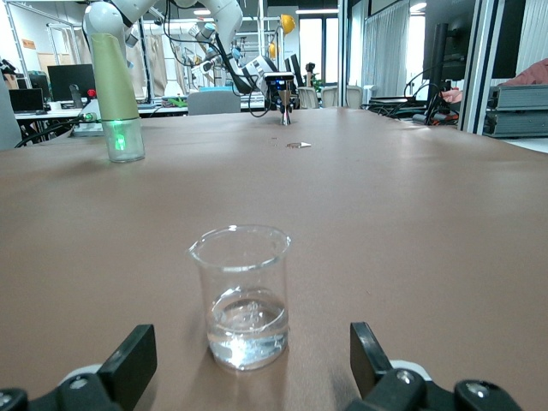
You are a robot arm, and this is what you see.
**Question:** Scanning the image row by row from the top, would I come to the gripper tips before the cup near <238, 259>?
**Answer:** No.

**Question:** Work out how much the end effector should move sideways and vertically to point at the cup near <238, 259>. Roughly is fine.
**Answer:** 10 millimetres left and 28 millimetres up should do it.

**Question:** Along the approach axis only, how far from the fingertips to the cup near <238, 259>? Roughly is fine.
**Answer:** Roughly 26 millimetres.

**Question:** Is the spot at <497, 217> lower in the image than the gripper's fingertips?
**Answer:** No.

